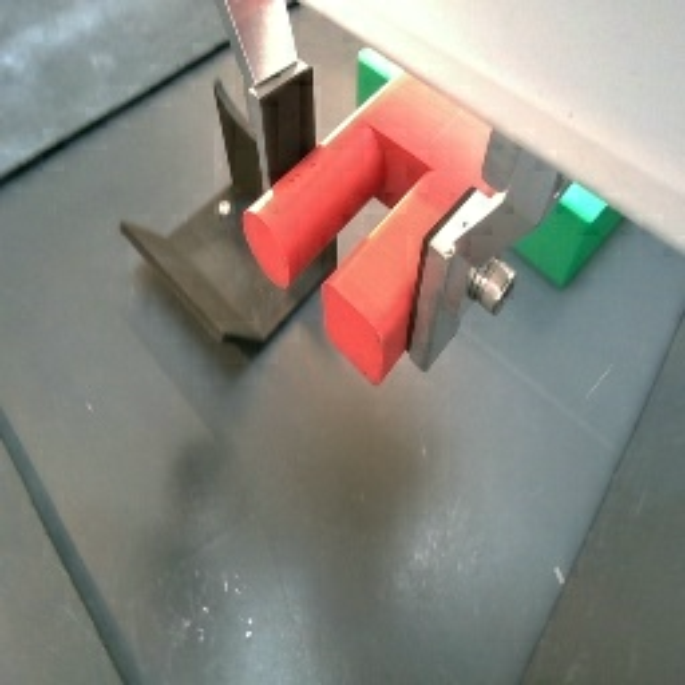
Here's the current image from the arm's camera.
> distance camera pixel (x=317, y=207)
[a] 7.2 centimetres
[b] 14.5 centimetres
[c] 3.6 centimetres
[b]
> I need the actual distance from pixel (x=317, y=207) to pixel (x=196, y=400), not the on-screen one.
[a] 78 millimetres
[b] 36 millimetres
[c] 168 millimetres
[c]
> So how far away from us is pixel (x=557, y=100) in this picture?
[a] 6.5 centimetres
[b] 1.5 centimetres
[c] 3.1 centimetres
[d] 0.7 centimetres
[a]
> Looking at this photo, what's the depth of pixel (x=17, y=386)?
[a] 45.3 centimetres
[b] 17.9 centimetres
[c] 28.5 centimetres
[c]
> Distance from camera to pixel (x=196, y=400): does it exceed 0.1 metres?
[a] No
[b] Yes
[b]
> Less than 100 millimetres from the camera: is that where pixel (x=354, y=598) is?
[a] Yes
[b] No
[b]
